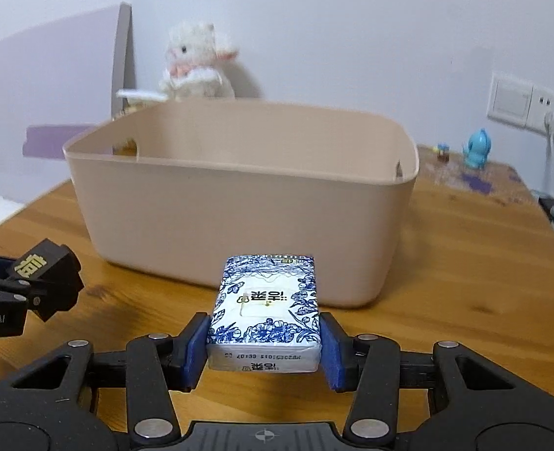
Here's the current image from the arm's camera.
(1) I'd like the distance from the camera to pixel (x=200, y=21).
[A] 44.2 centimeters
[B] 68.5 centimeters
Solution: B
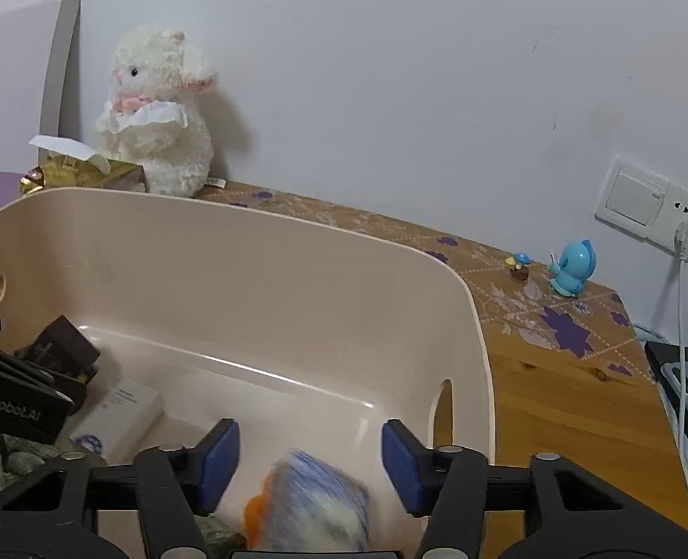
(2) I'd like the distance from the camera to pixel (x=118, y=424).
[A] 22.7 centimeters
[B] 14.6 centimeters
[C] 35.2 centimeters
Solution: A
